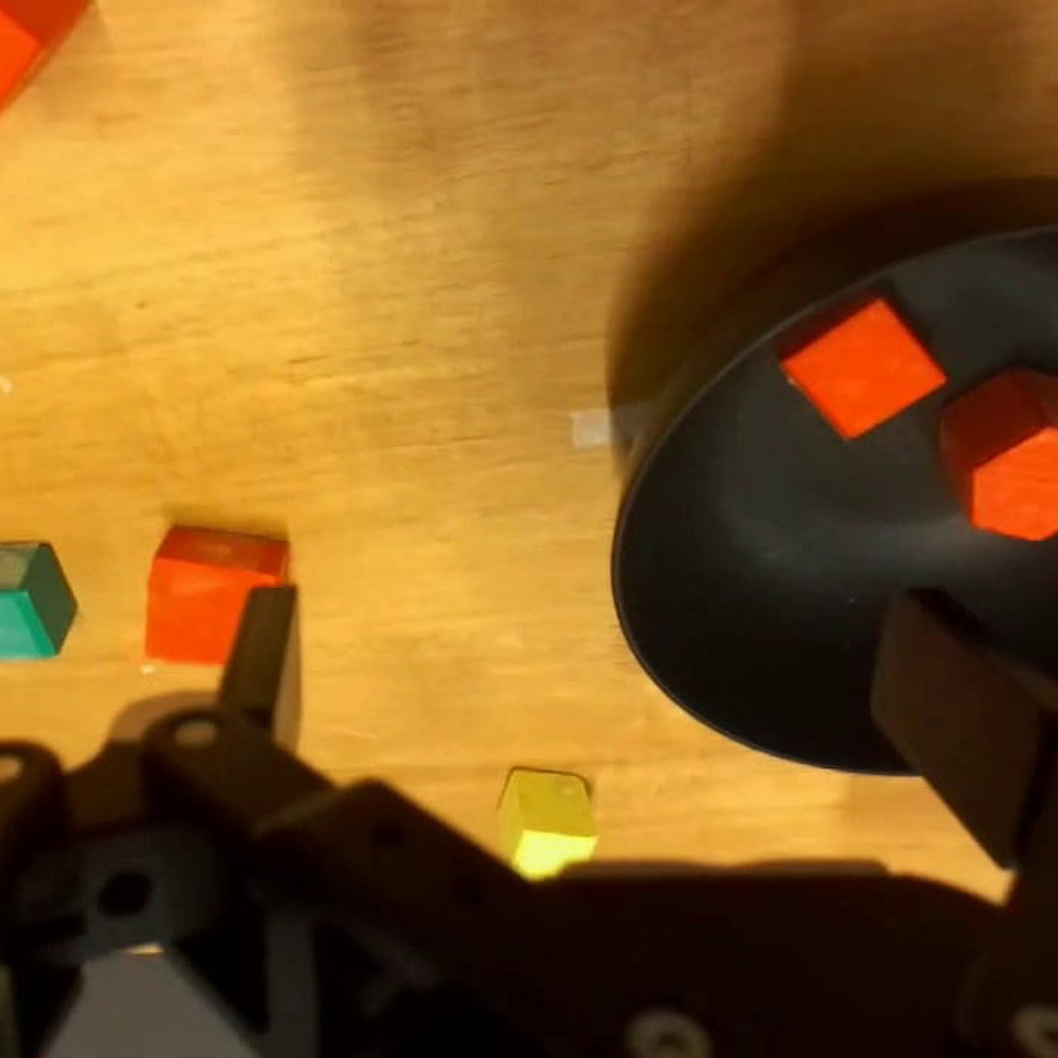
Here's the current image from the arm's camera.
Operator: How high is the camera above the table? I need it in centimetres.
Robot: The lens's height over the table is 26.0 cm.
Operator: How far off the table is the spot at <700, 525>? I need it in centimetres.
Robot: The spot at <700, 525> is 2.4 cm above the table.
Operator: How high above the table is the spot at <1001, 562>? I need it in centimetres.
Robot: Relative to the table, the height of the spot at <1001, 562> is 1.7 cm.
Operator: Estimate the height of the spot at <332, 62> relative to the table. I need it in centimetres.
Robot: The spot at <332, 62> is 0.0 cm above the table.
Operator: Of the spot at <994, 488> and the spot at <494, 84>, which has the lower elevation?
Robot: The one that's lower is the spot at <494, 84>.
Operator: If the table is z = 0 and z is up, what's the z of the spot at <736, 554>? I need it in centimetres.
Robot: The spot at <736, 554> is 1.9 cm above the table.
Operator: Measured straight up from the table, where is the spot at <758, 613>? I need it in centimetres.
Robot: The spot at <758, 613> is 3.0 cm above the table.
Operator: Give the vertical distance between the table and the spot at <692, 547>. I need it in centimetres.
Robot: Measured up from the table, the spot at <692, 547> is at 3.0 cm.
